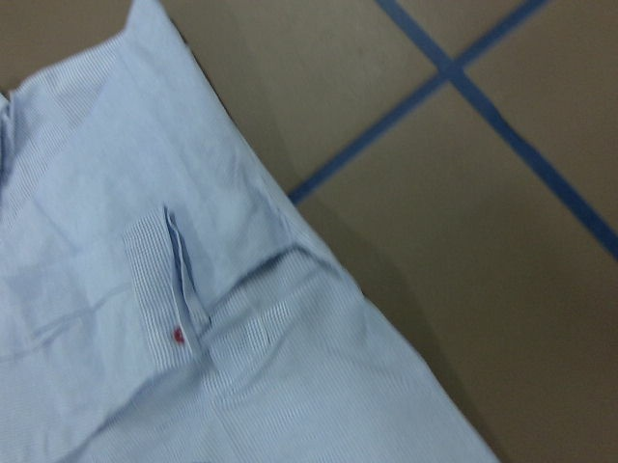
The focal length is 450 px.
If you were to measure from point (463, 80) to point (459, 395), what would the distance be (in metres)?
0.19

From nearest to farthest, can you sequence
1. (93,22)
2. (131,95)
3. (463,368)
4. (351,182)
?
(463,368) < (351,182) < (131,95) < (93,22)

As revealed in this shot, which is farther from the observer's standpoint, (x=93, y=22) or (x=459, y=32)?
(x=93, y=22)

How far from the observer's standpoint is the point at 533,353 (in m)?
0.25

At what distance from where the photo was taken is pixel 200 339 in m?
0.29

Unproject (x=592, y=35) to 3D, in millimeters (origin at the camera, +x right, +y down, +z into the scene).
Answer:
(158, -109, 249)

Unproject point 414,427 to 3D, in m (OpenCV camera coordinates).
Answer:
(0.060, 0.114, 0.257)

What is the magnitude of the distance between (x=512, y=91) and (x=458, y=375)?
16.8 cm

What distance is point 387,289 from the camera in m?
0.27

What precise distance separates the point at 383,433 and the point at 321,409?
3.9 cm

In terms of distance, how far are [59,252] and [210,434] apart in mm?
180

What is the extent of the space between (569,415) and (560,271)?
0.254ft

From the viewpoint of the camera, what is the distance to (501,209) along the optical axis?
257 mm

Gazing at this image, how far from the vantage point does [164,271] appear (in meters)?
0.30

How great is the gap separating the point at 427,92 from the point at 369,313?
0.14 meters

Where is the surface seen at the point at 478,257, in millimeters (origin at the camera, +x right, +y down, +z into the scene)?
(98, 16, 259)

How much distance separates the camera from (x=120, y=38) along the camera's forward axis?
0.33 metres

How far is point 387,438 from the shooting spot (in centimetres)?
25.8

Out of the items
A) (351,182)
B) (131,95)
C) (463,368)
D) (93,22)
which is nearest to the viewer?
(463,368)

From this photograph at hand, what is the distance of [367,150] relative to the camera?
0.928ft

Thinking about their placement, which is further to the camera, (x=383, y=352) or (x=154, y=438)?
(x=154, y=438)

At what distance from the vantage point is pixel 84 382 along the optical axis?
1.057ft
